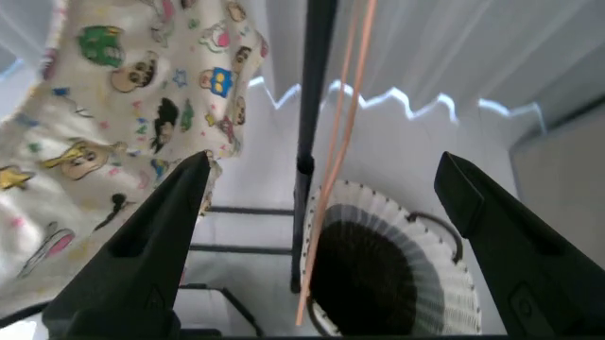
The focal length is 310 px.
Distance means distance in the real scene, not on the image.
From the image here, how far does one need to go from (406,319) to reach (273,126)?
836 millimetres

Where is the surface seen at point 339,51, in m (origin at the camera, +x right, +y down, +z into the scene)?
(0.135, -0.396, 1.037)

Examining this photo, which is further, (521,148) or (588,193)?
(521,148)

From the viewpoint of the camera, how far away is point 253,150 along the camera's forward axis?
1226 millimetres

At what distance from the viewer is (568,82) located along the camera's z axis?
3.790ft

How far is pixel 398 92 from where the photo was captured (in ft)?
4.211

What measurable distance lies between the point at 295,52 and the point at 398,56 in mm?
356

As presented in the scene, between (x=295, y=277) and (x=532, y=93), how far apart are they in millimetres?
1167

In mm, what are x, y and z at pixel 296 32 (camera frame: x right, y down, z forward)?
(-11, -436, 983)

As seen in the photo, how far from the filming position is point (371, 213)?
85.3cm

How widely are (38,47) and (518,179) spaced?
1.886m

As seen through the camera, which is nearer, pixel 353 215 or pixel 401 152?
pixel 353 215

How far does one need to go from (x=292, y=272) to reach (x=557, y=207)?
0.955 meters

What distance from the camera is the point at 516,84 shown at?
1.171m

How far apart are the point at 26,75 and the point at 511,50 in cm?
187.7

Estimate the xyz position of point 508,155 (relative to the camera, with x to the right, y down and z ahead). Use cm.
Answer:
(86.5, -5.6, 126.7)

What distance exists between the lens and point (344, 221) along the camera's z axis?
998 millimetres

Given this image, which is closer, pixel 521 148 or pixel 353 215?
pixel 353 215

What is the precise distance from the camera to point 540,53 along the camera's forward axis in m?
1.015

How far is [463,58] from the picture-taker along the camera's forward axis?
3.445ft

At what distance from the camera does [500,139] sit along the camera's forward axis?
1.283 metres
